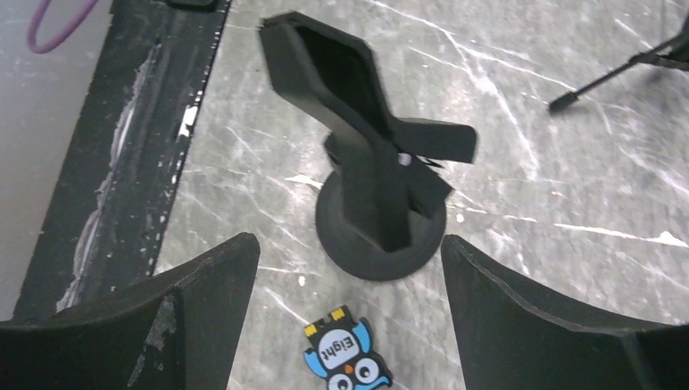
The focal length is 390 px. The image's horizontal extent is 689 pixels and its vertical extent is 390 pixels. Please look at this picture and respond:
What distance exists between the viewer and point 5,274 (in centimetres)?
36.6

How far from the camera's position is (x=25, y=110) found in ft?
1.316

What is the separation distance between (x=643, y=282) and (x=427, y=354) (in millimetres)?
178

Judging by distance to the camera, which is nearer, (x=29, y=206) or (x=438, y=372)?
(x=438, y=372)

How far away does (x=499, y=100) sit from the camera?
1.098 feet

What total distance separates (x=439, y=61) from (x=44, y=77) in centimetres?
39.8

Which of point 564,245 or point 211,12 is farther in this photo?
point 211,12

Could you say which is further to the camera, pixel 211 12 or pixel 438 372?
pixel 211 12

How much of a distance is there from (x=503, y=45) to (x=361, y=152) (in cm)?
29.4

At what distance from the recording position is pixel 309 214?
0.340 meters

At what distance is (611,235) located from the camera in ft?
0.981

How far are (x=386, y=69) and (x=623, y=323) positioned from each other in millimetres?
325

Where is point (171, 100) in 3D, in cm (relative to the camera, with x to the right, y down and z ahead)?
(-16.7, -9.2, 38.2)

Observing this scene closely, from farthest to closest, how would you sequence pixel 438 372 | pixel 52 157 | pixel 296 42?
pixel 52 157, pixel 438 372, pixel 296 42

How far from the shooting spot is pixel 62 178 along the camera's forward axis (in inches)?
14.89

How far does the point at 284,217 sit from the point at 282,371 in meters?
0.127

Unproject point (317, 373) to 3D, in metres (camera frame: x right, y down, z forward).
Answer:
(-0.020, 0.136, 0.295)

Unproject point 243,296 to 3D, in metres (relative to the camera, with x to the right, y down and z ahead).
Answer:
(-0.035, 0.035, 0.135)

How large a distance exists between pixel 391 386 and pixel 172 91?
13.06 inches

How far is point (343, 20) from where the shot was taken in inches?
14.70

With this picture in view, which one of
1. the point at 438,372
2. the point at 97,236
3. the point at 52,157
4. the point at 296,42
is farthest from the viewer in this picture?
the point at 52,157

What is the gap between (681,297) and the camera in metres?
0.283

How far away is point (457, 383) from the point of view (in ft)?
0.968
